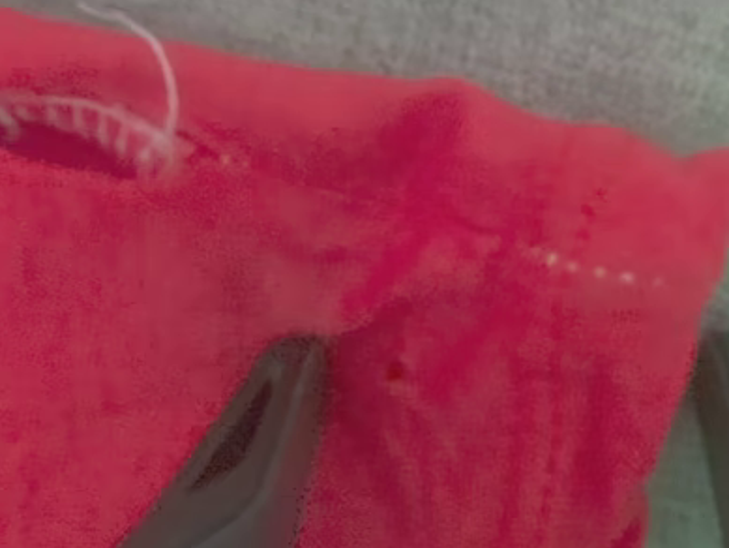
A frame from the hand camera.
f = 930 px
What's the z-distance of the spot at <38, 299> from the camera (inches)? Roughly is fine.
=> 4 inches
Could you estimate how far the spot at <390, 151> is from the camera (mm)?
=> 94 millimetres
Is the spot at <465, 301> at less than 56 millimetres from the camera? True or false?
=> False
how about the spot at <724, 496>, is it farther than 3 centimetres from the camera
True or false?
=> True
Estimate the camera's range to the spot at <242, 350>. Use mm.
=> 99 millimetres
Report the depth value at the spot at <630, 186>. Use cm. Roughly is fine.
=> 9 centimetres
